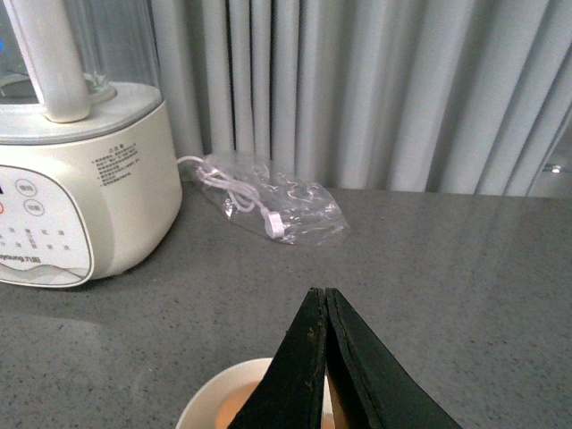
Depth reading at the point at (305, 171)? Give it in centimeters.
59 centimeters
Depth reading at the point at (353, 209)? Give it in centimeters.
54 centimeters
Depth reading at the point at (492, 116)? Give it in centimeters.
52 centimeters
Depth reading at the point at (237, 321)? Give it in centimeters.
35 centimeters
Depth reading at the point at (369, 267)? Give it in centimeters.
42 centimeters
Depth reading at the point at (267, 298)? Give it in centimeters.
37 centimeters
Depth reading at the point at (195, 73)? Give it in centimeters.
53 centimeters
